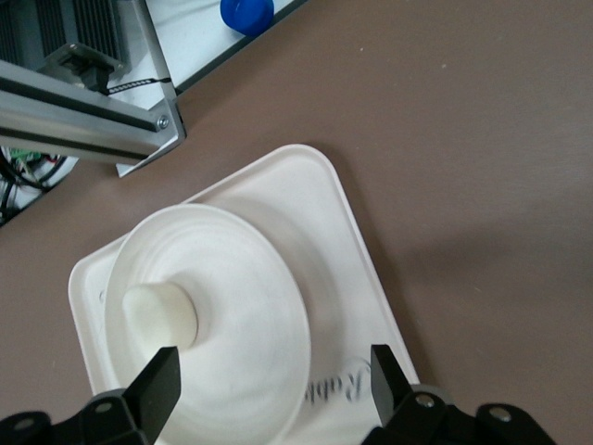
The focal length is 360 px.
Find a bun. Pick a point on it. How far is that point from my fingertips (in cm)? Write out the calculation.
Where the fingertips would meet: pixel (275, 354), depth ≈ 16.4 cm
Bun: pixel (160, 314), depth ≈ 29.6 cm
Forward = object depth − fingertip depth = 29.6 − 16.4 = 13.2 cm
Right of the fingertips ≈ -10.3 cm
Down from the fingertips ≈ 1.5 cm
Total distance = √(forward² + right² + down²) = √(13.2² + (-10.3)² + 1.5²) = 16.8 cm
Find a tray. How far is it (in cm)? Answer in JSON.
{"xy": [325, 232], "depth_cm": 25.8}
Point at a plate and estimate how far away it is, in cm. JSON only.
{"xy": [241, 307], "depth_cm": 29.0}
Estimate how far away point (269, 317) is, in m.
0.279
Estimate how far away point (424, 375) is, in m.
0.234
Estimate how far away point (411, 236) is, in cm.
23.6
